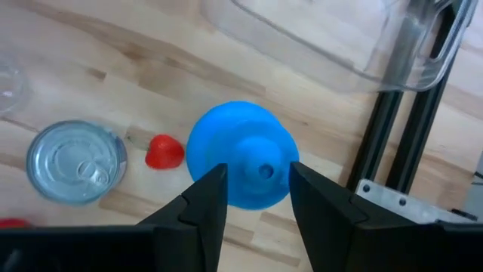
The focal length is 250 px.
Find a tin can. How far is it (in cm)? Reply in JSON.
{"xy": [75, 160], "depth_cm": 24.4}
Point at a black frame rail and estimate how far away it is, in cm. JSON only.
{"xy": [378, 134], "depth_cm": 31.2}
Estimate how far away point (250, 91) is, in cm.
30.0
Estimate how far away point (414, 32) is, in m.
0.330
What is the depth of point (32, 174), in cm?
23.7
